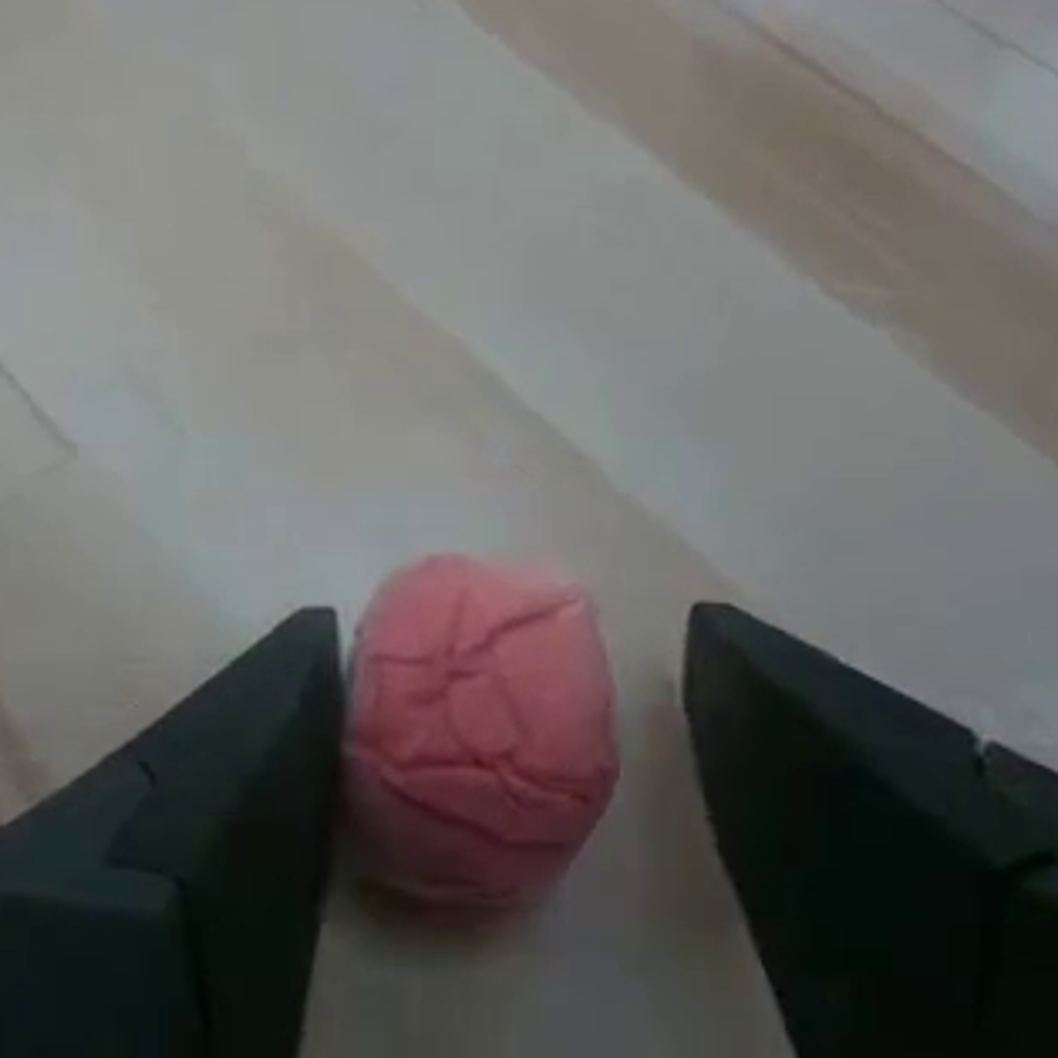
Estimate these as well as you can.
(1) Tell me the width of the pink wrinkled ball in the real world. Use cm.
Solution: 2.3
(2) Looking at this photo, what's the depth of the pink wrinkled ball, in cm?
Solution: 9.1
